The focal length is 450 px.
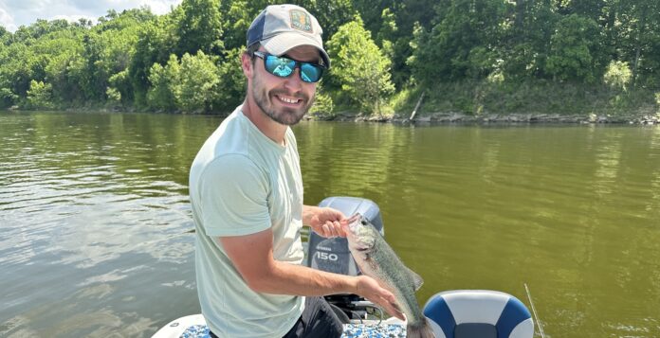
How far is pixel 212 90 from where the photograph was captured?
230 feet

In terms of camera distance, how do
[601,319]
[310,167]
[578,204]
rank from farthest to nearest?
[310,167] > [578,204] > [601,319]

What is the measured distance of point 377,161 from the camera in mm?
19766

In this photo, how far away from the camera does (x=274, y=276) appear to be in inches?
83.7

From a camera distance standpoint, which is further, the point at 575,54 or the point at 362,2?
the point at 362,2

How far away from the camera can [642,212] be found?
36.9 ft

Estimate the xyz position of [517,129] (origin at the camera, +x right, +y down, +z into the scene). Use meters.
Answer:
(14.86, -3.16, 35.66)

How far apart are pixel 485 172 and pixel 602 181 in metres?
3.75

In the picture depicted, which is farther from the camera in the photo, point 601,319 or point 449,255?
point 449,255

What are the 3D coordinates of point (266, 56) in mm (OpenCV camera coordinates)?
(-319, -571, 2273)

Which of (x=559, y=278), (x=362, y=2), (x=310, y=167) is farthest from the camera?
(x=362, y=2)

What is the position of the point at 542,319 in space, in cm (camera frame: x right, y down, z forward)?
(304, 215, 641)

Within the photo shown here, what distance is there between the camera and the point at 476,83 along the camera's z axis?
5059 cm

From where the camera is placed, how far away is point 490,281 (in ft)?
25.0

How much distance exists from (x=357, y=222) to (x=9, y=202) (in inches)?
534

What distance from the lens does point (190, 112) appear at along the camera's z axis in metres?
74.4

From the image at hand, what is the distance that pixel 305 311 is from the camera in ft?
8.96

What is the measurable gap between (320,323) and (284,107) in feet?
4.54

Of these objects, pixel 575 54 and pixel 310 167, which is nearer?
pixel 310 167

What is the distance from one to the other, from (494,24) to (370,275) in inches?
2121

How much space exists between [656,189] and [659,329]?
9427 mm

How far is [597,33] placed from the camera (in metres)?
45.9

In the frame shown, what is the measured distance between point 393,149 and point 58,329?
64.0ft
